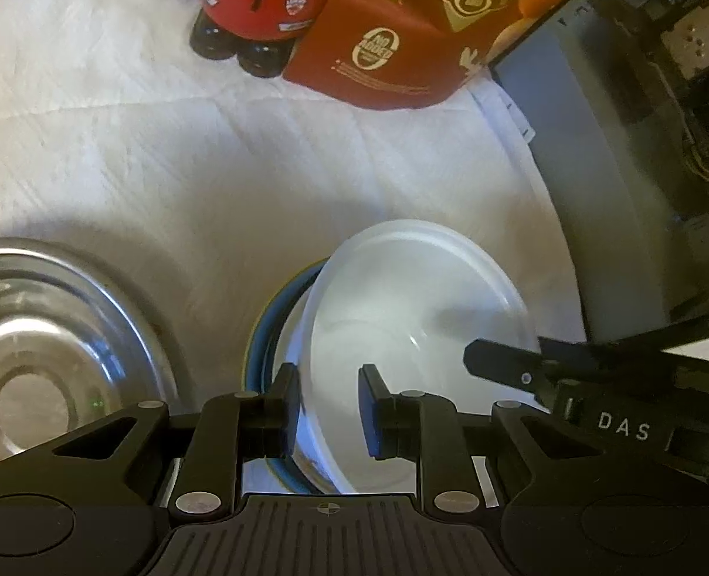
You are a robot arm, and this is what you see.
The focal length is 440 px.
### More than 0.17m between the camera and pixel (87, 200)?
Yes

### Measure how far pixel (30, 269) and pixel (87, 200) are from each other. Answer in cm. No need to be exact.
8cm

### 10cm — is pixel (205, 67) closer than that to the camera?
No

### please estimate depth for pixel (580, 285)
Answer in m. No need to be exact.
0.39m

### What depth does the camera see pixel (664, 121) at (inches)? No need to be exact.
12in

